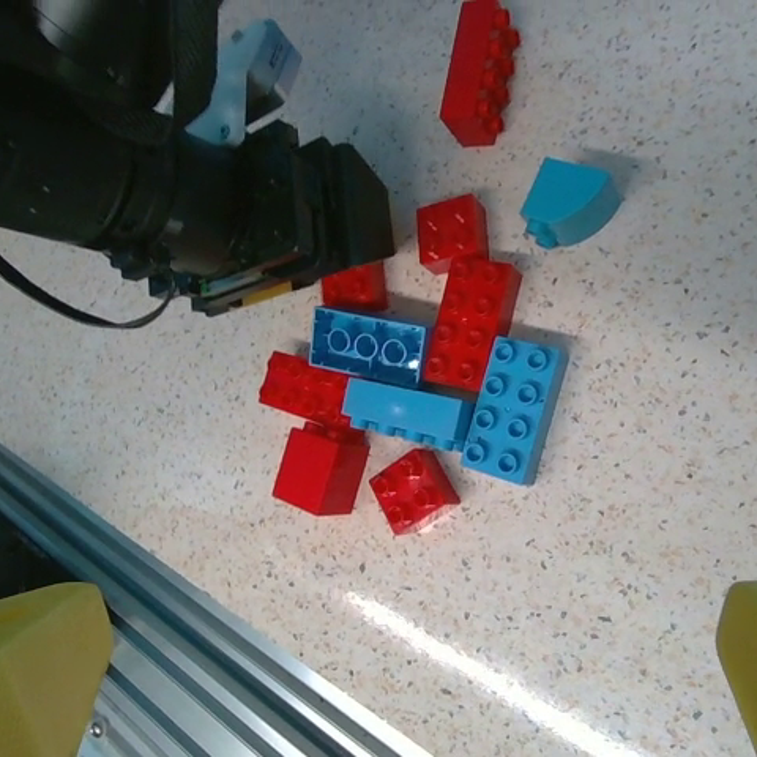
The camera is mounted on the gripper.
Which way must the camera pan, left or right, for the aluminium rail located at 133,600 to arrive at the middle of the frame? Format: JSON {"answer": "left"}
Which way would a fan aimed from the aluminium rail located at 133,600 at the long red lego located at 477,71 push the air, right or left as seen by the camera? Format: JSON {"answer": "right"}
If the photo were read like a map with north at the top, which of the long red lego located at 477,71 or the aluminium rail located at 133,600 would be further south? Format: JSON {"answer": "the aluminium rail"}
